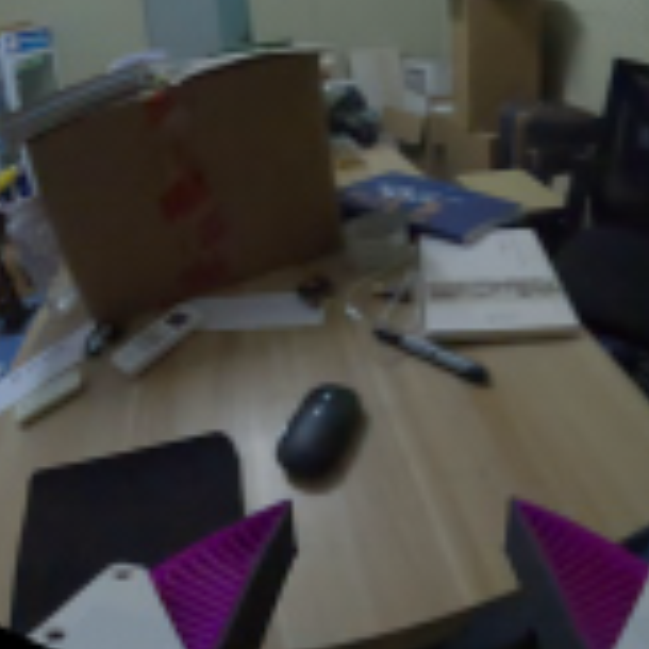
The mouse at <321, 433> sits 389 mm from the camera.
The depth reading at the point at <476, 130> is 2029 mm.
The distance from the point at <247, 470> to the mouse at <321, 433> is 81 mm.
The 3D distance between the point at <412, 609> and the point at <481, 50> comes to 2192 mm.
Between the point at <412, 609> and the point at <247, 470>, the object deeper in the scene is the point at <247, 470>.
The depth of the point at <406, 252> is 643 mm.
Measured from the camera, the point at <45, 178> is 510 mm away.
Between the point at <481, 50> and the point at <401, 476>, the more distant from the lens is the point at <481, 50>.
